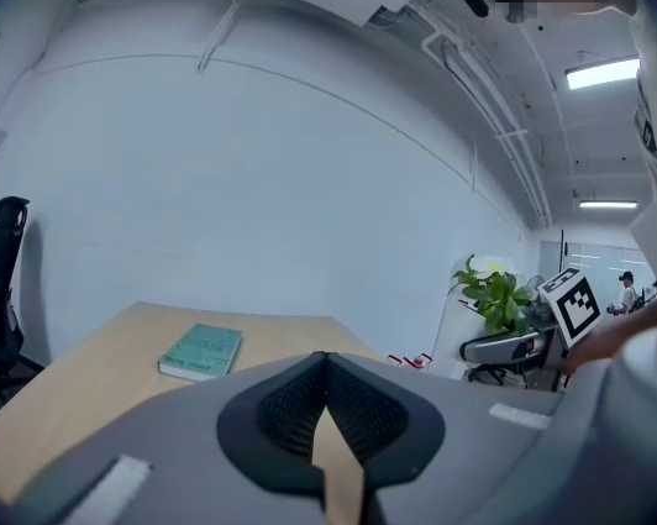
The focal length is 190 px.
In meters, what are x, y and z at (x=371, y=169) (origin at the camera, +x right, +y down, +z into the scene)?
(0.269, -0.580, 1.096)

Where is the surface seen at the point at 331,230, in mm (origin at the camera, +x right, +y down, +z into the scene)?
(17, -177, 1018)

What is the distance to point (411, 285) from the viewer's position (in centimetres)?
133.7

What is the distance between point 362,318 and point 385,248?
18.59 inches

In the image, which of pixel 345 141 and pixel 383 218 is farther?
pixel 383 218

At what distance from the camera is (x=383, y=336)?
1263 millimetres

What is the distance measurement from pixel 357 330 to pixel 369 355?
0.532 m

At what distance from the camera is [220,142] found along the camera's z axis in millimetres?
736

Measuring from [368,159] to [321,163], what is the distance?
0.330m

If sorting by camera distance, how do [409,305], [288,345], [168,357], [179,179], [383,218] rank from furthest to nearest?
[409,305], [383,218], [179,179], [288,345], [168,357]

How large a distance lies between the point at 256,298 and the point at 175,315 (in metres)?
0.374

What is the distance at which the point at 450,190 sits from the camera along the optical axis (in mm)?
1479

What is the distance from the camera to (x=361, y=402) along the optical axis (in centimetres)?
6.7

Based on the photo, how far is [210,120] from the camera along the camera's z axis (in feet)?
2.285

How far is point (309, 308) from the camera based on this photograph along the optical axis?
100.1cm

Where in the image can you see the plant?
(497, 292)

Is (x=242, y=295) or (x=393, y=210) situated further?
(x=393, y=210)

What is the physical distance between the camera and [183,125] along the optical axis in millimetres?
644
